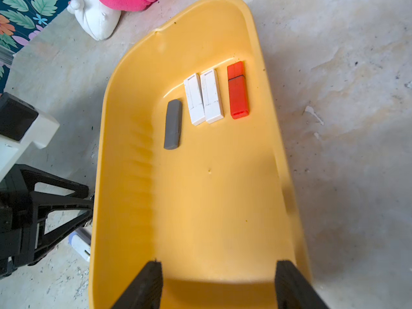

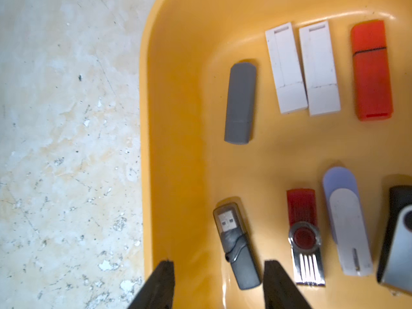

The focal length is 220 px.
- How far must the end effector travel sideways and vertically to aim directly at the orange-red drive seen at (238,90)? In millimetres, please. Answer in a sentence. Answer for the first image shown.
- To aim the arm at the orange-red drive seen at (238,90), jog it 26 mm to the right and 41 mm up.
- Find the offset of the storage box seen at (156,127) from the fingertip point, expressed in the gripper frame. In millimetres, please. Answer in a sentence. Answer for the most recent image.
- The fingertips will meet the storage box seen at (156,127) after a gripper-frame move of 31 mm to the left, 44 mm up and 51 mm forward.
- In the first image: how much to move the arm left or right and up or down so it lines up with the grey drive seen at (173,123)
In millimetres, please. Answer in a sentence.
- For a straight-on approach to the grey drive seen at (173,123), shift the end effector 43 mm to the left and 3 mm up.
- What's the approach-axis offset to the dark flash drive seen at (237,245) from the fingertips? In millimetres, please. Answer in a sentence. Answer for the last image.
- Moving straight along its axis, the tool tip reaches the level of the dark flash drive seen at (237,245) after 45 mm.
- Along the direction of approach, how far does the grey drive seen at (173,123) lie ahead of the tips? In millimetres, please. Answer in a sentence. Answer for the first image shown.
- The forward distance from the fingertips along the gripper's pointing direction to the grey drive seen at (173,123) is 168 mm.
